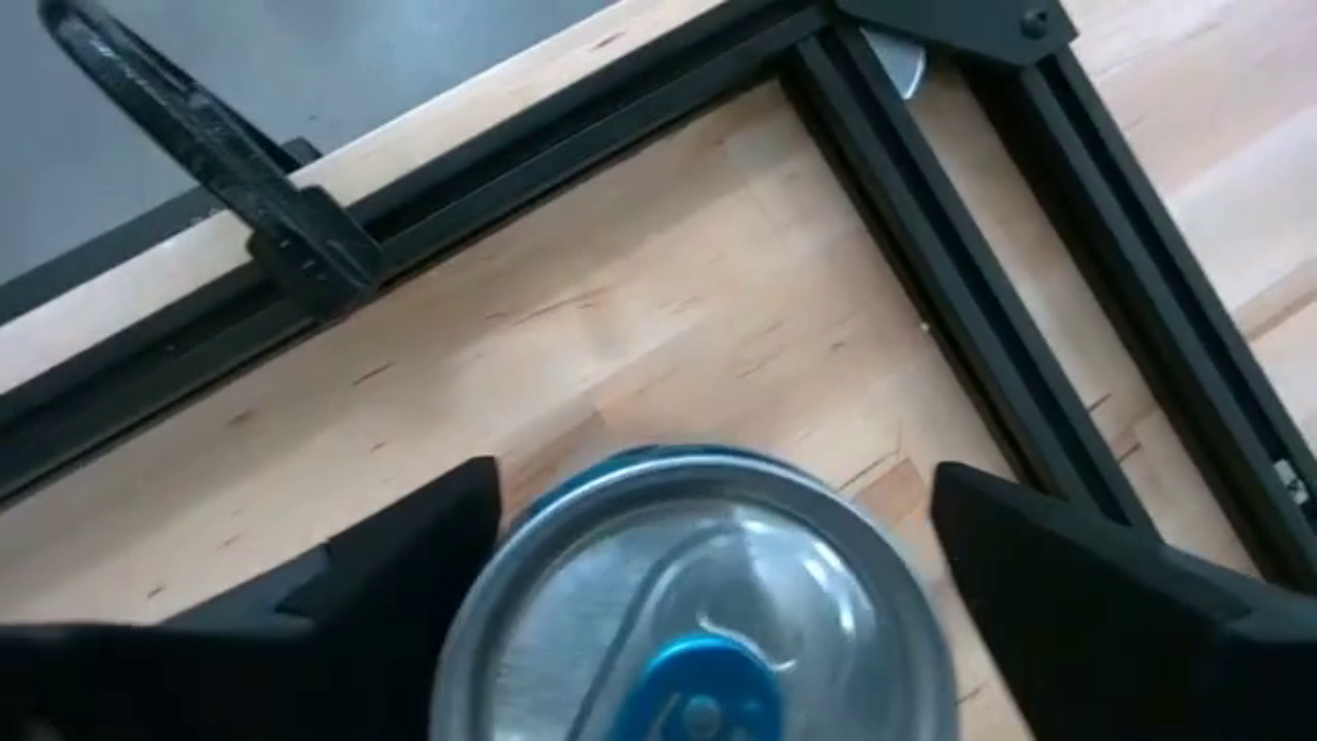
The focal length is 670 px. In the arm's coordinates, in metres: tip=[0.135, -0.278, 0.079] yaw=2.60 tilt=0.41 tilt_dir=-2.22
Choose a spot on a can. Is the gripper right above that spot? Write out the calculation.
Can: pixel (696, 608)
Going straight down, the gripper lands at: (735, 484)
Error right in the image ≈ -0.010 m
Error up in the image ≈ -0.007 m
Image right, in the arm's axes = (cos(yaw), sin(yaw)) = (cos(2.60), sin(2.60)) = (-0.857, 0.516)
Image up, in the arm's axes = (-sin(yaw), cos(yaw)) = (-0.516, -0.857)
Move = error right × image right + error up × image up = -0.010 × (-0.857, 0.516) + (-0.007) × (-0.516, -0.857) = (0.012, 0.001) m
New position = tip + move = (0.135, -0.278) + (0.012, 0.001) = (0.147, -0.277) m
Length of the move = √(0.012² + 0.001²) = 0.012 m
Lined up (within 0.02 m)? 0.012 < 0.02, so yes
